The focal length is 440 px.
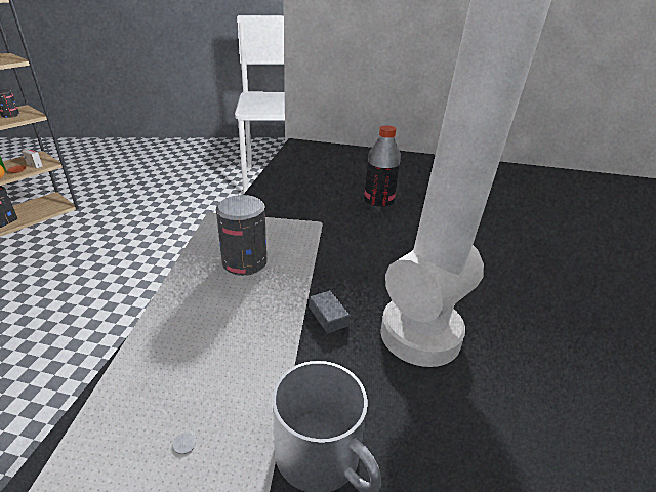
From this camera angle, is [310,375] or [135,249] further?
[135,249]

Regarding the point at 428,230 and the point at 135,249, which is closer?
the point at 428,230

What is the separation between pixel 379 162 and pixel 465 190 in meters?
0.40

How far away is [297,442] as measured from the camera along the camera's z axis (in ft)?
1.25

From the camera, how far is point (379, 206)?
2.850ft

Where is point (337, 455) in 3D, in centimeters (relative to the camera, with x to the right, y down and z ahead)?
(0.8, 18.7, 39.1)

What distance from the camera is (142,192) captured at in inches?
94.62

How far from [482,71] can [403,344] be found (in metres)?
0.32

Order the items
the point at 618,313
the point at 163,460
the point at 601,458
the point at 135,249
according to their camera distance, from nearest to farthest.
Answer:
the point at 163,460 → the point at 601,458 → the point at 618,313 → the point at 135,249

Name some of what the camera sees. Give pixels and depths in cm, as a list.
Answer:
- coin (185, 443): 45.3 cm
- can (242, 234): 64.4 cm
- mug (322, 414): 48.9 cm
- block (329, 312): 60.1 cm

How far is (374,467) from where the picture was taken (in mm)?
376

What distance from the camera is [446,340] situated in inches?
21.72

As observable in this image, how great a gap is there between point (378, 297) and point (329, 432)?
24.1 centimetres

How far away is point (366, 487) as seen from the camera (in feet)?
1.30

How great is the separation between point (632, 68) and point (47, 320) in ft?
6.21

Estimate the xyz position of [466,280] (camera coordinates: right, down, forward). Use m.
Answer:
(0.160, 0.040, 0.517)

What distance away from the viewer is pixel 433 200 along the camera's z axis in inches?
18.28

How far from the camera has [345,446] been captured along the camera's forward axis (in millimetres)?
389
